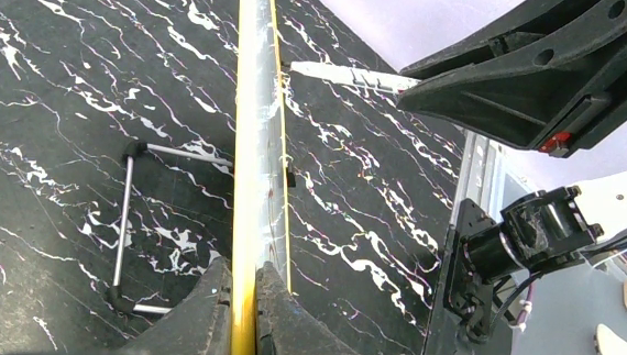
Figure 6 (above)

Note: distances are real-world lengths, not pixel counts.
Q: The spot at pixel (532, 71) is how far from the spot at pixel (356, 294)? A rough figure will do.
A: 0.30 metres.
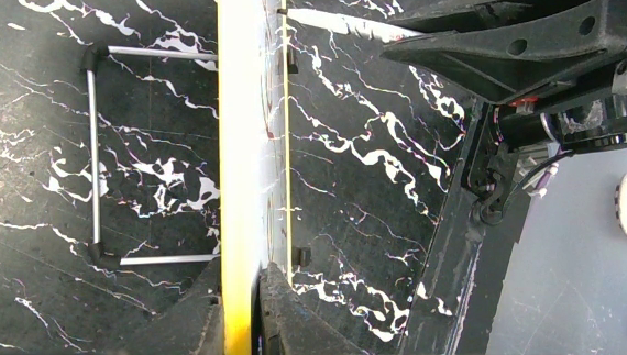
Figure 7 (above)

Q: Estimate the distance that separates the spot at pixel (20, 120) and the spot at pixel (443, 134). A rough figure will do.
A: 0.41 metres.
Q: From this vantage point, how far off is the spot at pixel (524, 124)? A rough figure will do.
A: 0.55 metres.
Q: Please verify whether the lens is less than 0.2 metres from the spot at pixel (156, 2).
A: No.
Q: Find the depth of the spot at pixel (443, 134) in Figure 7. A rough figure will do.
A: 0.53 metres.
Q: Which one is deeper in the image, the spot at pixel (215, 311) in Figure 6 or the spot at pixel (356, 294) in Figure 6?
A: The spot at pixel (356, 294) in Figure 6.
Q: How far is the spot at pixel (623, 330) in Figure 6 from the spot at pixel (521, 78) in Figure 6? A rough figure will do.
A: 0.74 metres.
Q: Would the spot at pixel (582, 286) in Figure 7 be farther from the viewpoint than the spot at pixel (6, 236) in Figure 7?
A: Yes.
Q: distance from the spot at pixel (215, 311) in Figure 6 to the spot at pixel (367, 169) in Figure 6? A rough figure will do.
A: 0.53 metres.
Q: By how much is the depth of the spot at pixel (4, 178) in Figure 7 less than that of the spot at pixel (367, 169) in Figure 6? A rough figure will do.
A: 0.33 metres.
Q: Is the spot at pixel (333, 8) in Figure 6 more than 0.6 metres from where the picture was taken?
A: Yes.
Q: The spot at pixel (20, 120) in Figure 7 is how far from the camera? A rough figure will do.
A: 0.29 metres.
